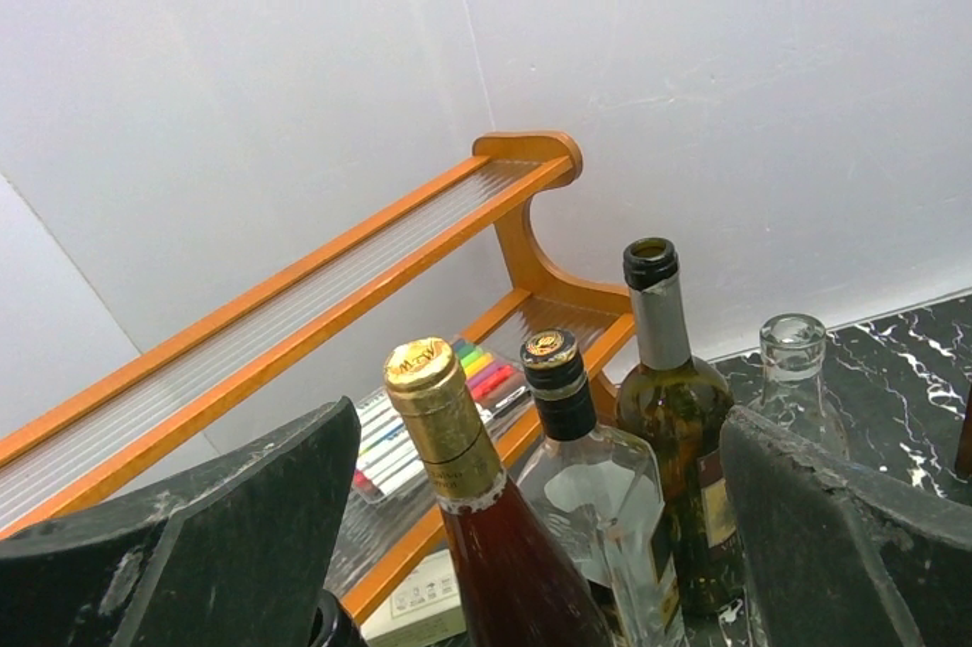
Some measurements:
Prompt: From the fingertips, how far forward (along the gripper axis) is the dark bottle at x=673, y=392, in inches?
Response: 4.8 inches

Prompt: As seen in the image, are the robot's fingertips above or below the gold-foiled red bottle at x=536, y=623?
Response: above

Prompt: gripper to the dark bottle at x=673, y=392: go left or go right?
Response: right

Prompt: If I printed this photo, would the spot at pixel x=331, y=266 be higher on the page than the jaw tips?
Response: yes

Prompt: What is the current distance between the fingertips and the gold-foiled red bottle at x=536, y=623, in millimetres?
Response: 179 millimetres

